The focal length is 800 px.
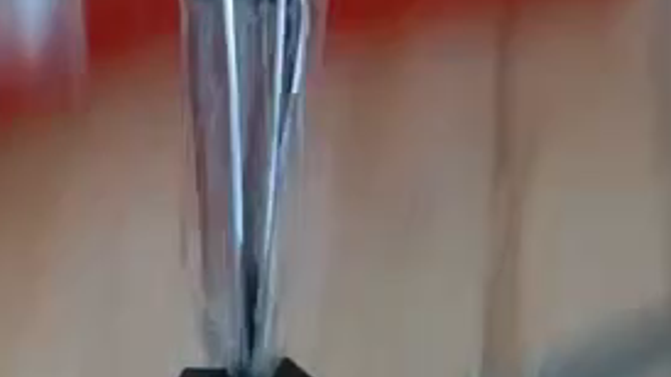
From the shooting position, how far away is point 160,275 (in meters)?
0.240

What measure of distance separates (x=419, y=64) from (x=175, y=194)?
0.308 feet

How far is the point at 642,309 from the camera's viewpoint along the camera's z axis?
233mm

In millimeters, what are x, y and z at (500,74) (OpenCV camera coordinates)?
(52, -37, 278)

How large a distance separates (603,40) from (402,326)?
12.2 cm

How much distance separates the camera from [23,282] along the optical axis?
239 mm

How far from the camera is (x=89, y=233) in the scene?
0.814 ft

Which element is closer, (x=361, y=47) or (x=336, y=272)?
(x=336, y=272)

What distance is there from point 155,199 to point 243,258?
162 mm

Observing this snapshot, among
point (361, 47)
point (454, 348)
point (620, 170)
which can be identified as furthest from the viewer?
point (361, 47)

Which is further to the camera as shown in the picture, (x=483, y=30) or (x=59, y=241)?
(x=483, y=30)

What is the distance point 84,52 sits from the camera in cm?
28.0

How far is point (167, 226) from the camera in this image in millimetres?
249

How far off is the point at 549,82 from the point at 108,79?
14.9cm

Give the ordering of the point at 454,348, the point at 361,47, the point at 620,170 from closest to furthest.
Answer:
the point at 454,348 < the point at 620,170 < the point at 361,47

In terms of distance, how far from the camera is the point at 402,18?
0.959ft

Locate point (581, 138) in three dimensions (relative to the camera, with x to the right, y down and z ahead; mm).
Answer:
(73, -15, 264)

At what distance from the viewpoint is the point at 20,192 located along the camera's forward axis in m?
0.258

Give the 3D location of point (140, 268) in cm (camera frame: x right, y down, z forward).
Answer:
(-6.1, 2.5, 24.1)

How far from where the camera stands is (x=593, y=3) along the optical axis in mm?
294

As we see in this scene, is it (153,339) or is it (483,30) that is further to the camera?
(483,30)

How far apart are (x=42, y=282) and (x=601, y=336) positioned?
163mm

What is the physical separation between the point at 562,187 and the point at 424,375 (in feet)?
0.242
